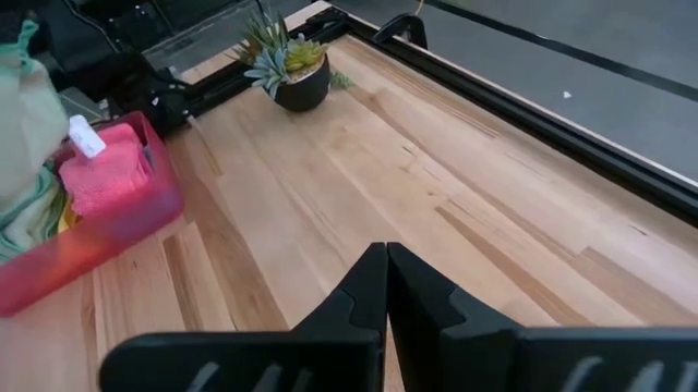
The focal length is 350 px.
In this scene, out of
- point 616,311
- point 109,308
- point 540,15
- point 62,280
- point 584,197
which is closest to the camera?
point 616,311

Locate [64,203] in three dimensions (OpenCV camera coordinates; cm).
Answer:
(-36.2, 0.7, 43.4)

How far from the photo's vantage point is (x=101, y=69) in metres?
0.472

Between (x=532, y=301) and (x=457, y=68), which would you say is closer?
(x=532, y=301)

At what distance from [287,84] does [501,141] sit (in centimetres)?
27.7

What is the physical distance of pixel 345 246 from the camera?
35.9 centimetres

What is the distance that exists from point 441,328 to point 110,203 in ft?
1.442

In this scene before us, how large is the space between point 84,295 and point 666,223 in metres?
0.589

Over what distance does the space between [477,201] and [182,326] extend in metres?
0.317

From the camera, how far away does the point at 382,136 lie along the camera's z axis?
447mm

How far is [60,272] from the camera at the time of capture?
15.89 inches

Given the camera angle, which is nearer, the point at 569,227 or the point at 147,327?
the point at 569,227

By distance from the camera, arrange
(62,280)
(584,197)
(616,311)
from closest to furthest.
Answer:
(616,311) < (584,197) < (62,280)

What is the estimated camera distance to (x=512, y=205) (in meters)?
0.341

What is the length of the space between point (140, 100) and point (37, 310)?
31.2cm

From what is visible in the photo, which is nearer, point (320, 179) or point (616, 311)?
point (616, 311)

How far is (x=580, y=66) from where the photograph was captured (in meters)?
1.813

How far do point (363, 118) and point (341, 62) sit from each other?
0.159 m

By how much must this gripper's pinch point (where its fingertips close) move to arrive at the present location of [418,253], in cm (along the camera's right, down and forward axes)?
(4.8, 3.4, 22.5)

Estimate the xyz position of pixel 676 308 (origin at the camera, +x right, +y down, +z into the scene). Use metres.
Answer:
(0.234, 0.081, 0.256)

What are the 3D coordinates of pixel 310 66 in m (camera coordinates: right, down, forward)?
(-0.062, -0.176, 0.475)

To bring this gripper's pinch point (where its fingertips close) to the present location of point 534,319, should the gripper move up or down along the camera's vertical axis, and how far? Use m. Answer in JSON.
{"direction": "down", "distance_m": 0.077}

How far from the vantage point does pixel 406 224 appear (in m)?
0.357

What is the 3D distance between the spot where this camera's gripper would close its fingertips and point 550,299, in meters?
0.232

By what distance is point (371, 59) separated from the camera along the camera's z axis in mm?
568

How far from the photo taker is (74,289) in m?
0.411

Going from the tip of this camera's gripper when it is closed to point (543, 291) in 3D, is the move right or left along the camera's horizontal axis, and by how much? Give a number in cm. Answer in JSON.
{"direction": "right", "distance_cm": 14.2}
